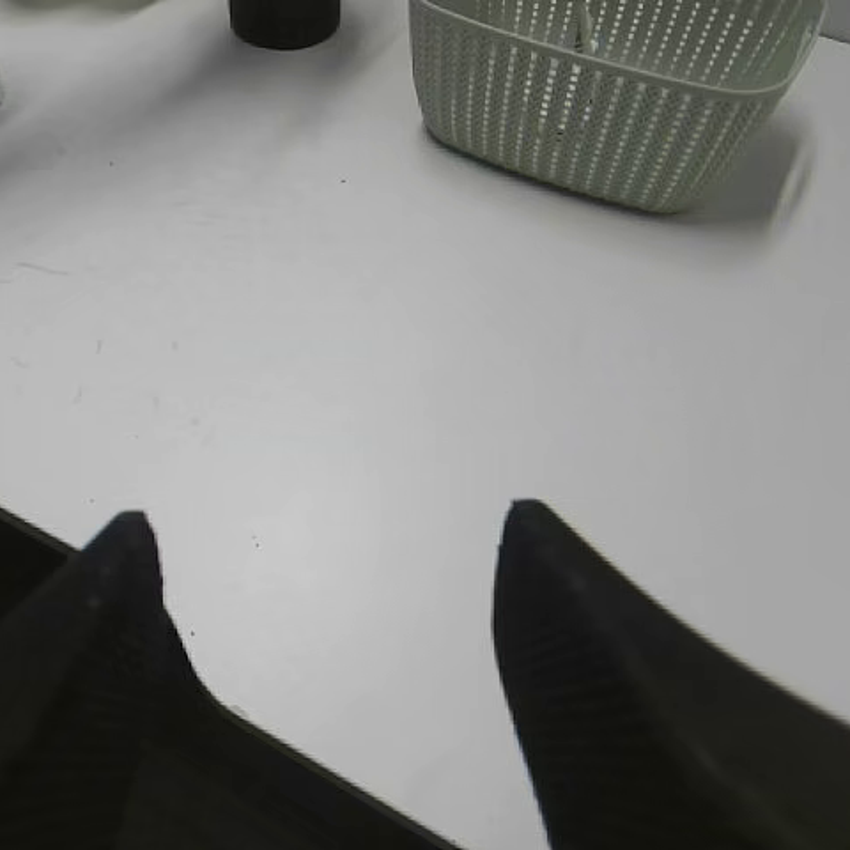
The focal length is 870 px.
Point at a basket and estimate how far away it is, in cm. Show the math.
Pixel: (622, 101)
Edges: (422, 106), (772, 106)
Apparent size = 772 - 422 = 350 px
Actual size ≈ 18.5 cm
Distance = focal length × actual size / apparent size = 870 × 18.5 / 350 = 46.0 cm
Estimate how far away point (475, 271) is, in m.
0.47
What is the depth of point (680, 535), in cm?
37.0
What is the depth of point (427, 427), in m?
0.40
